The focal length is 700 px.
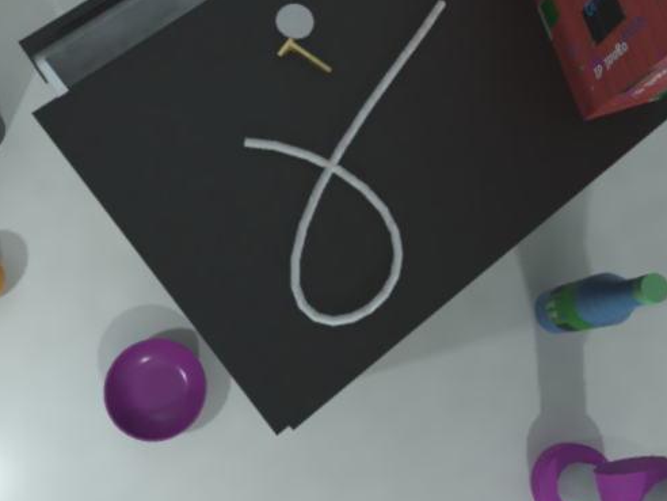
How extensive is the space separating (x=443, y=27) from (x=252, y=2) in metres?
0.124

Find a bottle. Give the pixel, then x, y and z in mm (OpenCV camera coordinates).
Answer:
[597, 302], at (289, 56, 776)

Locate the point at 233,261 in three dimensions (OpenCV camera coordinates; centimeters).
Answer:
(-5.8, 0.6, 40.9)

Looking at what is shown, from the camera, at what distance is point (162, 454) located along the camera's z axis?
838 millimetres

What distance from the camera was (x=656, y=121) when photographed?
46.0cm

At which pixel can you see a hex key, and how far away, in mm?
(302, 54), 434 mm

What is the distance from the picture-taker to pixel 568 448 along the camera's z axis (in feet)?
2.835

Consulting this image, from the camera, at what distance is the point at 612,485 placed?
0.707 m

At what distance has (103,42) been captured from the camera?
0.684 metres

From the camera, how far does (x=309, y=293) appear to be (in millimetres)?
411

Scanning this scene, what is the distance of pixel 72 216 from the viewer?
0.876 meters

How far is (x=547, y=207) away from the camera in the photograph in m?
0.439

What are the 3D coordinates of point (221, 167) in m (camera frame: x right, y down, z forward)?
(-0.067, -0.049, 0.418)
